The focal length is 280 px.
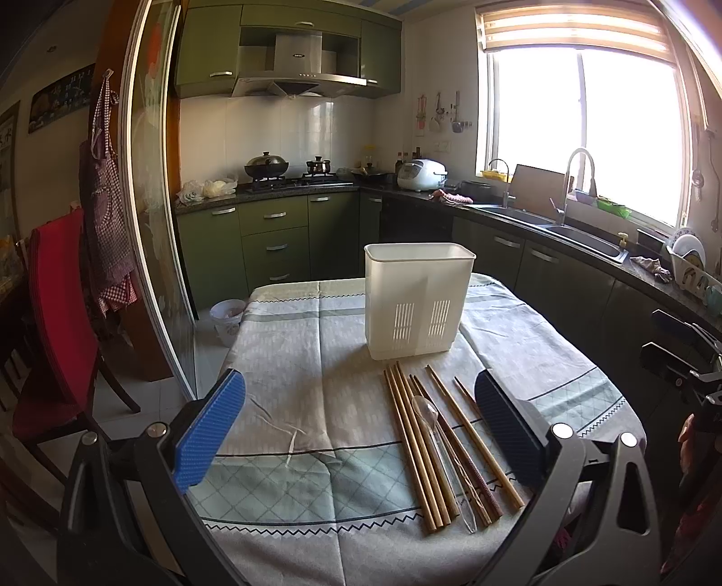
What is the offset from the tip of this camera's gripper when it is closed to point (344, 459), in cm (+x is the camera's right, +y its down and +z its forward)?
(-1.4, 13.9, 12.7)

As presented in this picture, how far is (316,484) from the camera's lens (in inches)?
9.03

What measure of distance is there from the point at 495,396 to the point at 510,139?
1.984m

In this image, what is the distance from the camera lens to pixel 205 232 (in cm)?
152.5

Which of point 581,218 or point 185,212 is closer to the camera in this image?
point 581,218

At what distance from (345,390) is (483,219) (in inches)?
41.59

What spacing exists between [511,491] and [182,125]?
251.2 centimetres

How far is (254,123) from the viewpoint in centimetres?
180.8

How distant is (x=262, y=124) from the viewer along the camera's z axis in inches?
72.43

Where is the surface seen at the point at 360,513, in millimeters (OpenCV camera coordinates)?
(2, 205, 202)

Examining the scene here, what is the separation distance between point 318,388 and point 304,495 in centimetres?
15.4

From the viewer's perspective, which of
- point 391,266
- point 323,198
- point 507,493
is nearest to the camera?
point 507,493

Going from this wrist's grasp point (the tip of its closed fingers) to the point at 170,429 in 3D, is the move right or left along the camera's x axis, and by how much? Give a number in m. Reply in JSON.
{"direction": "left", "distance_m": 0.060}

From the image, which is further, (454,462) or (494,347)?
(494,347)

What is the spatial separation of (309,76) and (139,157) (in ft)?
4.408

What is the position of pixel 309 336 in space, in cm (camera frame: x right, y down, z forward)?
(-8.2, 6.9, 45.7)

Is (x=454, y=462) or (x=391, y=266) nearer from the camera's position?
(x=454, y=462)

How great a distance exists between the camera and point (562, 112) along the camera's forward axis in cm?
103.7

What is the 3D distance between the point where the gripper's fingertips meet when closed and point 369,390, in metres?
0.242

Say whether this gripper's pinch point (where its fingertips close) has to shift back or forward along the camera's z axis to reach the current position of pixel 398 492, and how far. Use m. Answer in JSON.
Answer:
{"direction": "forward", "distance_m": 0.092}

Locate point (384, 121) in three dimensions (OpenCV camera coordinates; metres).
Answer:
(0.240, -1.605, 2.193)

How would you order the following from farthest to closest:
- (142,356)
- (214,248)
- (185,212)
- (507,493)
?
(214,248)
(185,212)
(142,356)
(507,493)

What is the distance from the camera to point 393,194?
1614mm

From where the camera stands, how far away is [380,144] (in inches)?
90.18

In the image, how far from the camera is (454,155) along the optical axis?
5.789ft

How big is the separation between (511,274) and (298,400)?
1.040 m

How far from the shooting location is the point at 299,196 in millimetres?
1748
